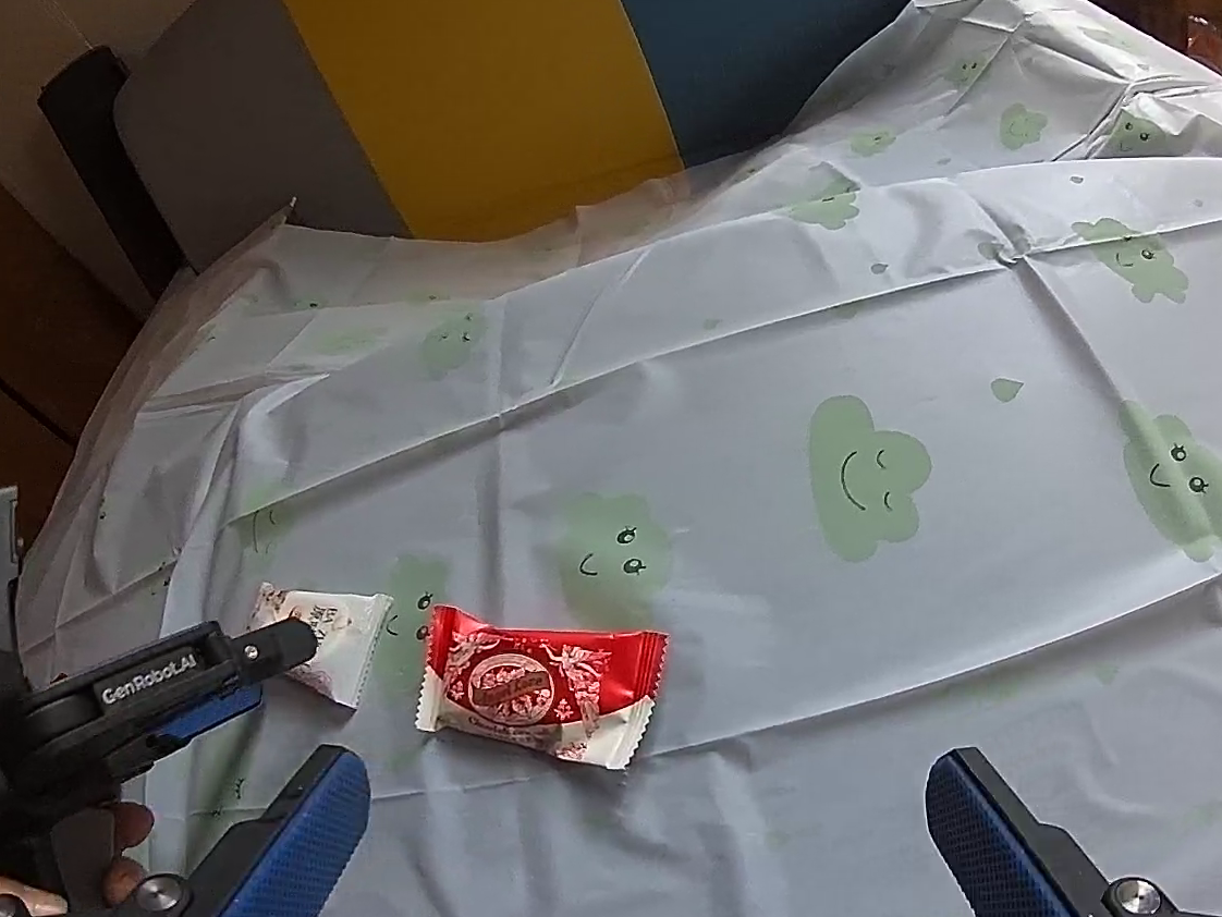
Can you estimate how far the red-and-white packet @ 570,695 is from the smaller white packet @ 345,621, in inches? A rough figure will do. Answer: 5
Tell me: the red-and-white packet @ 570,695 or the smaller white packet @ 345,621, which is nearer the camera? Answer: red-and-white packet
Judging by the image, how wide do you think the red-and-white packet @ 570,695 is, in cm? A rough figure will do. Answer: 4
